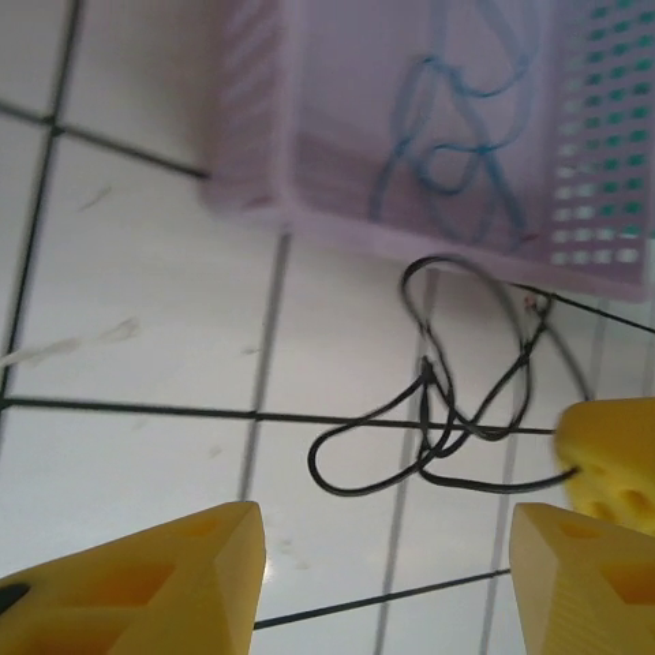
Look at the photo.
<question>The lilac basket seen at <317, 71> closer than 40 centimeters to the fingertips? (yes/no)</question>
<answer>Yes</answer>
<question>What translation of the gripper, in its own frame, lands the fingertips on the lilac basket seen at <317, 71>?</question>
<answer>Left 3.3 centimeters; up 6.9 centimeters; forward 21.7 centimeters</answer>
